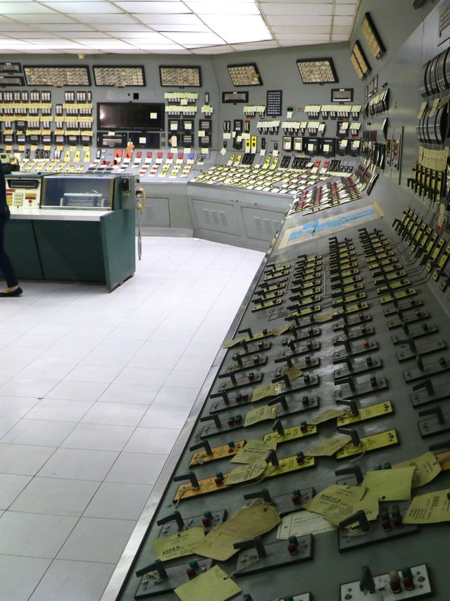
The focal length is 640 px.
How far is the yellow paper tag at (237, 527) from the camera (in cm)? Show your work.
Edges: (201, 555), (274, 507)
True span ~ 19.6 cm
Span in pixels = sqrt((274 - 201)**2 + (555 - 507)**2) = 87 px
Distance from the camera = focal length * true span / span in pixels = 640 * 19.6 / 87 = 144.2 cm
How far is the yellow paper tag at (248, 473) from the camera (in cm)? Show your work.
Edges: (225, 477), (266, 468)
True span ~ 10.7 cm
Span in pixels = sqrt((266 - 225)**2 + (477 - 468)**2) = 42 px
Distance from the camera = focal length * true span / span in pixels = 640 * 10.7 / 42 = 163.0 cm
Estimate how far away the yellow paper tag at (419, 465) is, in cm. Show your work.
Edges: (392, 468), (433, 453)
True span ~ 9.6 cm
Span in pixels = sqrt((433 - 392)**2 + (468 - 453)**2) = 44 px
Distance from the camera = focal length * true span / span in pixels = 640 * 9.6 / 44 = 139.6 cm
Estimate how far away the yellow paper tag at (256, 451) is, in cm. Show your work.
Edges: (230, 461), (276, 444)
True span ~ 13.4 cm
Span in pixels = sqrt((276 - 230)**2 + (461 - 444)**2) = 49 px
Distance from the camera = focal length * true span / span in pixels = 640 * 13.4 / 49 = 175.0 cm
